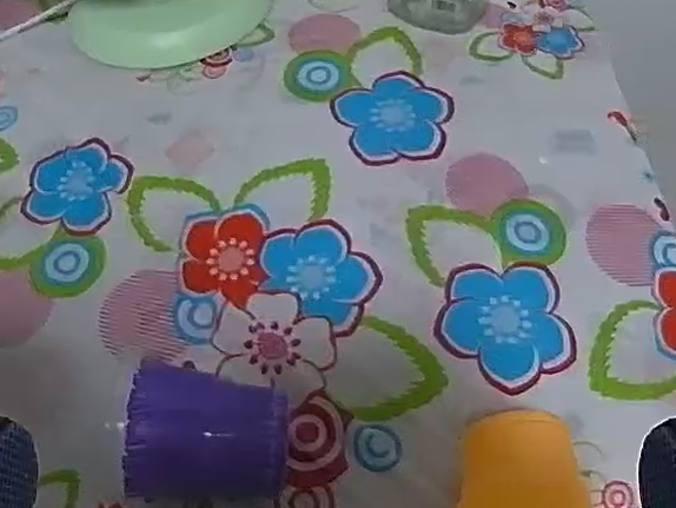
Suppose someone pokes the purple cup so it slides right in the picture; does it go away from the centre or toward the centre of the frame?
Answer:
toward the centre
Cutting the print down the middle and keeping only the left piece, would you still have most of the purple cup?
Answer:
yes
